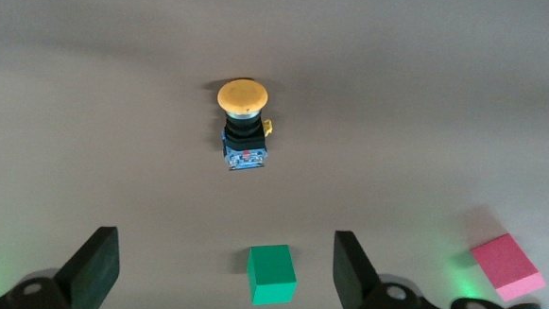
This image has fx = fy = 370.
Are my fingertips within 0.1 m of the green cube?
no
By how much, and which way, is the round cap off to the side of the gripper? (Unit: meters) Tell me briefly.
From here, 0.004 m right.
Would the hand remain short of the round cap following a 0.08 m forward move along its axis?
yes
